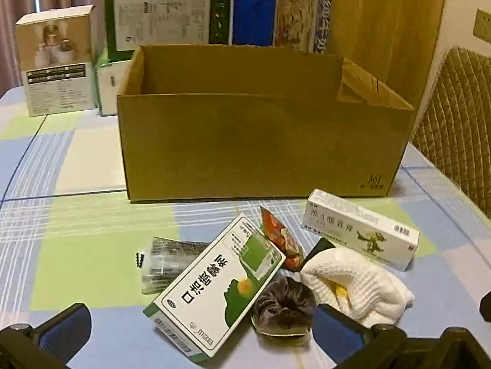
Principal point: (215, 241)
Determine the vector, in centimetres, from the camera's origin to the dark plastic-wrapped packet, with components along x right, y down, z forward.

(-3.5, 3.2, 29.1)

Where is the red printed sachet located with respect to the camera? Answer as x, y, z in centimetres, with axes x right, y down, z forward.

(7.0, 0.7, 30.3)

What translation vector, in centimetres, points from the camera to the dark grey fabric scrunchie? Axes: x right, y down, z forward.

(6.1, 6.3, 25.1)

